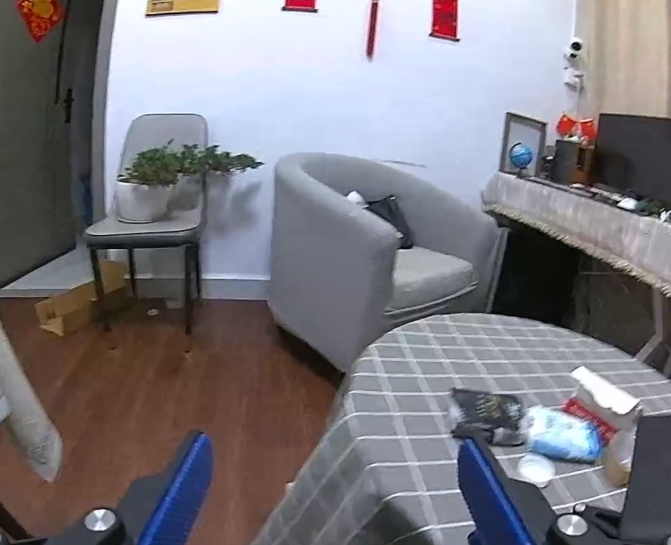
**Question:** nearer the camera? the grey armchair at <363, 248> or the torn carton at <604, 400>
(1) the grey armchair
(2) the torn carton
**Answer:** (2)

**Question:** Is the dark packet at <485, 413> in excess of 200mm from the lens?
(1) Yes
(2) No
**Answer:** (1)

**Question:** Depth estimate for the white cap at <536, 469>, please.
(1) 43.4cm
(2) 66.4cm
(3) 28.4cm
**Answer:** (3)

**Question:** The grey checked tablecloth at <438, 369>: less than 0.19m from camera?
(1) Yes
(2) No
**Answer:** (2)

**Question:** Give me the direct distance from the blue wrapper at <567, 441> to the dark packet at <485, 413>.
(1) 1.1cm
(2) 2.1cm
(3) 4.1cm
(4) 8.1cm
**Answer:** (4)

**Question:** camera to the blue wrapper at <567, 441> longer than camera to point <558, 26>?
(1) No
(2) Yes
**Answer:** (1)

